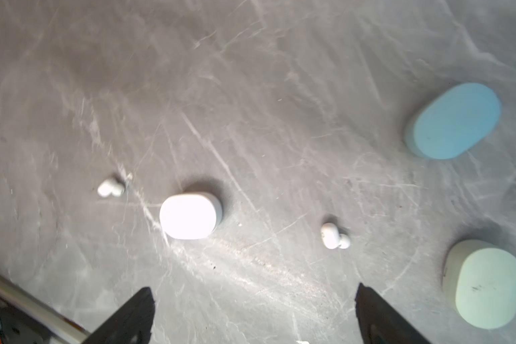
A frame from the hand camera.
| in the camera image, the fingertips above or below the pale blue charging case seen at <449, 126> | below |
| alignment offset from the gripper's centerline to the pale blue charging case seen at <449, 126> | right: 14.3cm / up: 4.1cm |
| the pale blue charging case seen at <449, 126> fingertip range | 18.0cm |
